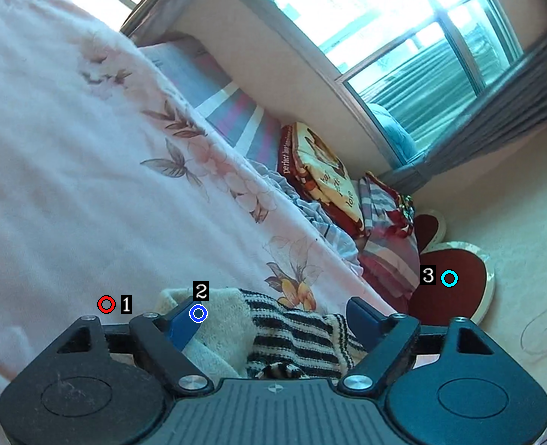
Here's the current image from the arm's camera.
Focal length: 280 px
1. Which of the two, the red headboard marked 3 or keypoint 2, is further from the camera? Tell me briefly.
The red headboard marked 3 is the farther one.
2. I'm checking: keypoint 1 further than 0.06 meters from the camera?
Yep
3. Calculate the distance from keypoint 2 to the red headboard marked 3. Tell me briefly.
Roughly 1.75 meters.
